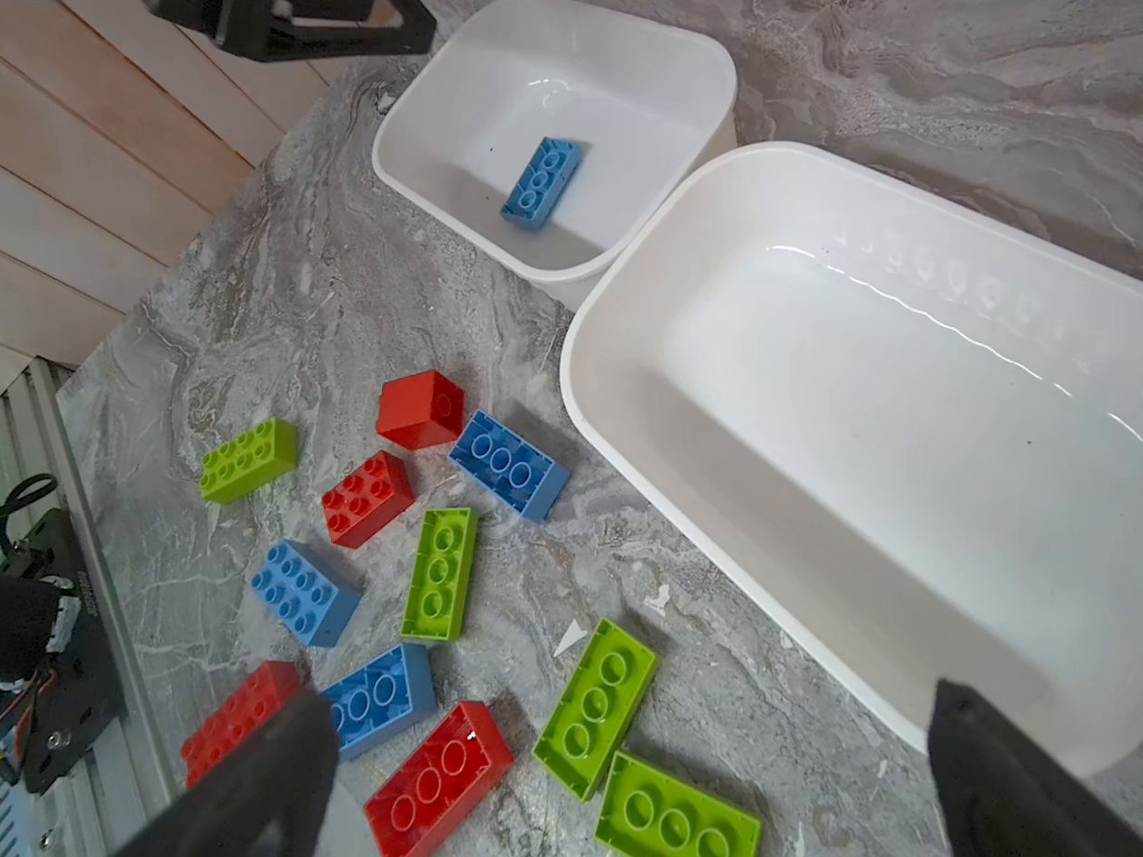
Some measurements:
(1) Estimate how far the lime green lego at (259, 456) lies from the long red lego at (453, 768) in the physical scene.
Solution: about 9.7 inches
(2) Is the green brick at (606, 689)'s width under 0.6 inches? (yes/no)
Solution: no
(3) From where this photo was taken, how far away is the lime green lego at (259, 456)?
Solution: about 16.3 inches
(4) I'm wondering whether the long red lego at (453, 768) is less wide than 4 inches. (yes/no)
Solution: yes
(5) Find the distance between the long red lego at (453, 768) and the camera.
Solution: about 11.1 inches
